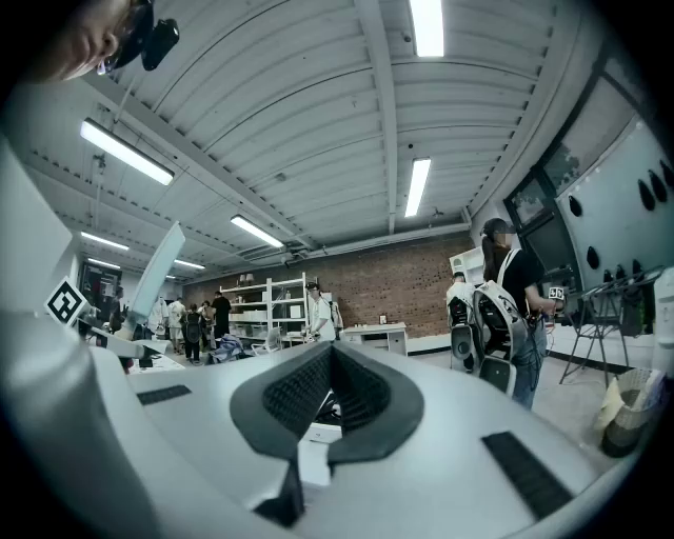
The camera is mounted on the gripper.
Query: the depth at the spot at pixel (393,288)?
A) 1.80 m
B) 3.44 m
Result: B
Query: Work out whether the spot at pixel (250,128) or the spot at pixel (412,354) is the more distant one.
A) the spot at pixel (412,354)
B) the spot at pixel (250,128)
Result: A
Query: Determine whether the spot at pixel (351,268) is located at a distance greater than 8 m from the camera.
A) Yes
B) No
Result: B
